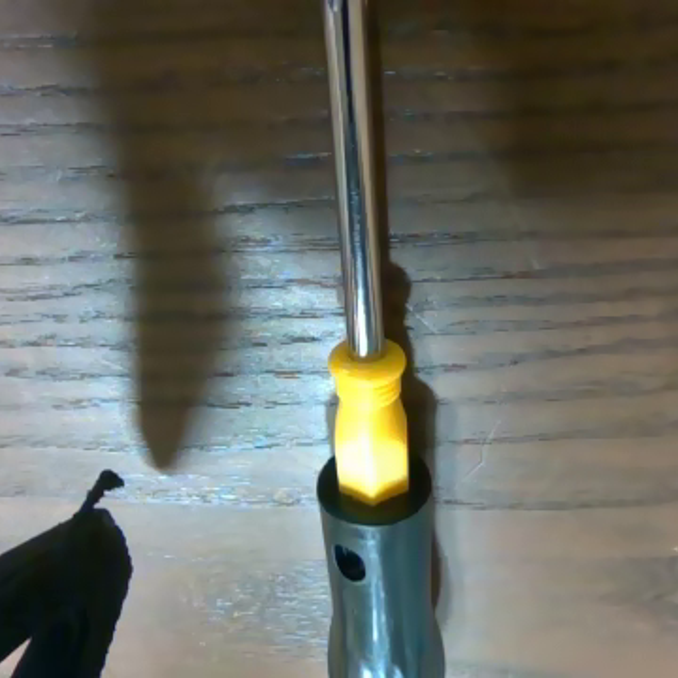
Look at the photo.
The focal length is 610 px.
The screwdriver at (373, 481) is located 0.6 in from the end effector's fingertips.
